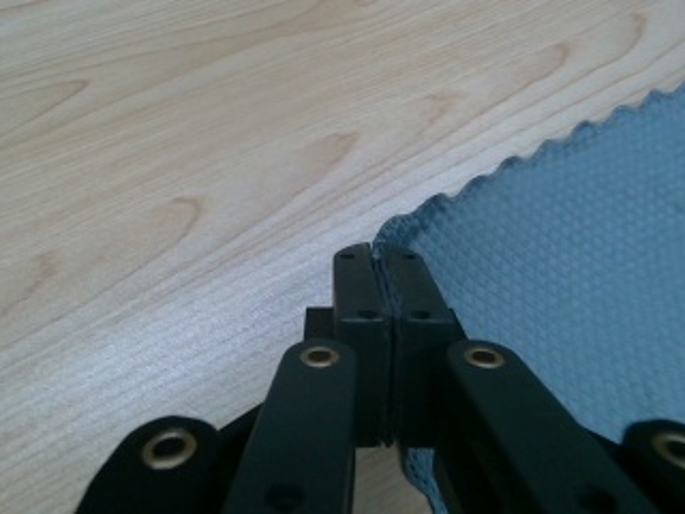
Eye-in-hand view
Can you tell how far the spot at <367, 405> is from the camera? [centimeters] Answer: About 7.8 centimeters.
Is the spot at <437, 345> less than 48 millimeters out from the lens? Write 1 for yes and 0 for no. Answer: 0
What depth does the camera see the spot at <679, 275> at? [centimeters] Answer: 10.3 centimeters or so.
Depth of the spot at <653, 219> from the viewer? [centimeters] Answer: Its depth is about 11.0 centimeters.
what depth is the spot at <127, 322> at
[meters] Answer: Estimated at 0.116 meters.
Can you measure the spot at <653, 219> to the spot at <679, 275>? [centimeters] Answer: Estimated: 1.5 centimeters.
